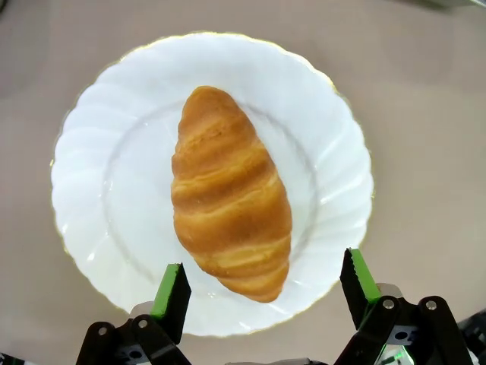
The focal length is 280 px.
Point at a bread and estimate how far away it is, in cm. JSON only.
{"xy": [231, 194], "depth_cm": 13.7}
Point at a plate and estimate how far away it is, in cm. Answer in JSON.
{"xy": [99, 152], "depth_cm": 15.5}
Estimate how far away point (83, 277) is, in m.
0.200
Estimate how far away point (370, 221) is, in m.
0.202
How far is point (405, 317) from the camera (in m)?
0.082
